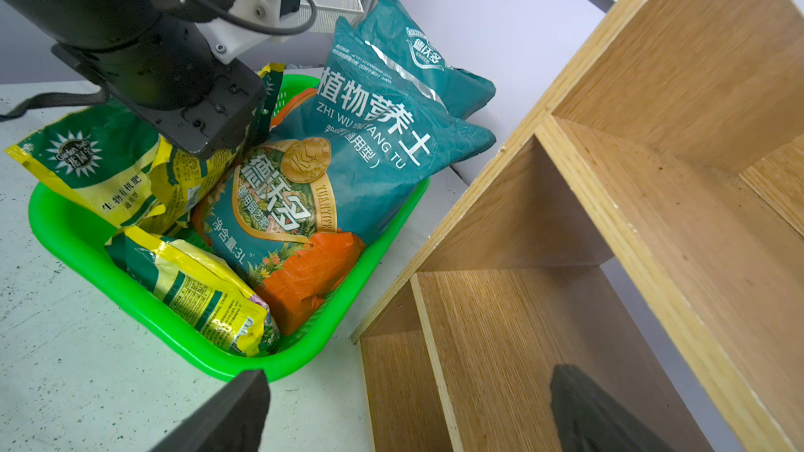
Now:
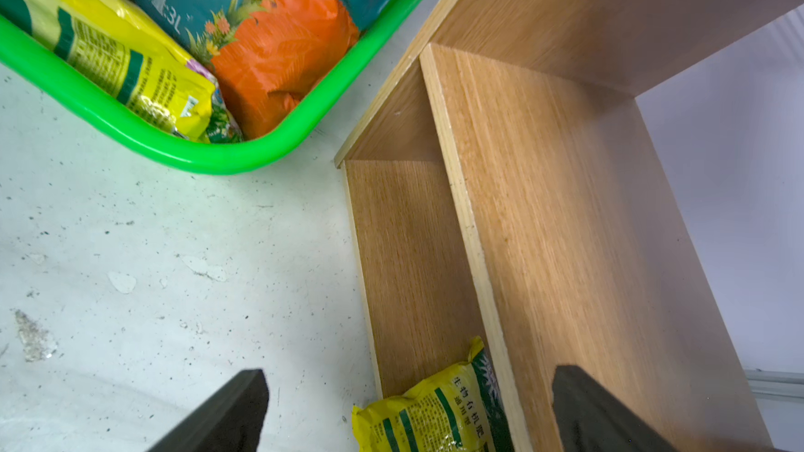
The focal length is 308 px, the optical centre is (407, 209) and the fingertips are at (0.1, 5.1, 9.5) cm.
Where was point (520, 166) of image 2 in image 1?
[494, 361]
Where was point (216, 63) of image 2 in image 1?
[266, 282]
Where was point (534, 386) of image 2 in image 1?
out of view
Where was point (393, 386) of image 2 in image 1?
out of view
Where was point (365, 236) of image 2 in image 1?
[378, 412]
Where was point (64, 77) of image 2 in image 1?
[162, 315]
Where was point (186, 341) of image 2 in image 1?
out of view
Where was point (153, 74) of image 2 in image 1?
[226, 303]
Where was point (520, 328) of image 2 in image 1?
out of view
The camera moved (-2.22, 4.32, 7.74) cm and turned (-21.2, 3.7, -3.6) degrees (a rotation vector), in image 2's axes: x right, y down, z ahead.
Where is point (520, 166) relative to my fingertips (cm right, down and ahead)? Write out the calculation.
Same point in image 1: (494, 361)
Lens distortion: small, but non-square pixels can throw off triangulation
Estimated depth ~ 18.9 cm
Right of the camera ~ 7.0 cm
Down from the camera ~ -2.5 cm
From the fingertips = (right, down, depth) - fingertips = (7.0, -2.5, 18.9) - (0.1, 5.1, 9.5) = (6.9, -7.6, 9.4) cm
Would closing now pinch that exact spot? no
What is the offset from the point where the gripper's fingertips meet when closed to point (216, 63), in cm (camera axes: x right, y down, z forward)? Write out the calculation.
Same point in image 1: (266, 282)
Lens distortion: small, but non-square pixels can throw off triangulation
Estimated depth ~ 21.6 cm
Right of the camera ~ -13.4 cm
Down from the camera ~ -9.5 cm
From the fingertips = (right, down, depth) - fingertips = (-13.4, -9.5, 21.6) - (0.1, 5.1, 9.5) = (-13.5, -14.6, 12.1) cm
Would closing now pinch that exact spot? no
